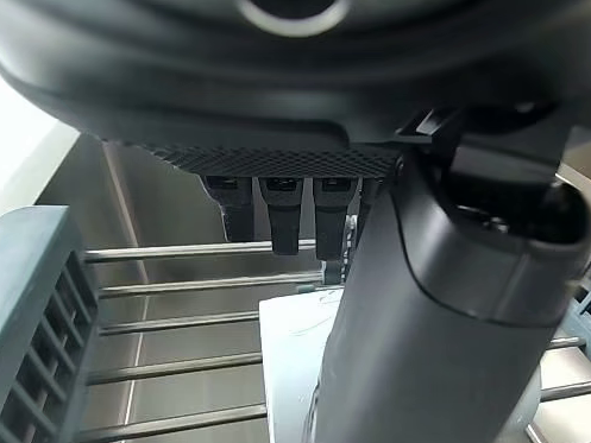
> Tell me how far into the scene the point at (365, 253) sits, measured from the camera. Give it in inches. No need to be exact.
3 inches
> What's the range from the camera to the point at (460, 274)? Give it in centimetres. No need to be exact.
6 centimetres
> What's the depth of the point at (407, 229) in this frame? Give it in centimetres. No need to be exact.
7 centimetres
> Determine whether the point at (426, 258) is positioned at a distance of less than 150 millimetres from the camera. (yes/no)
yes
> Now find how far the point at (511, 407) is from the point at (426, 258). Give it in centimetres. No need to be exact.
4 centimetres
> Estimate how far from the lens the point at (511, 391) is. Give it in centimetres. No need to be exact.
7 centimetres
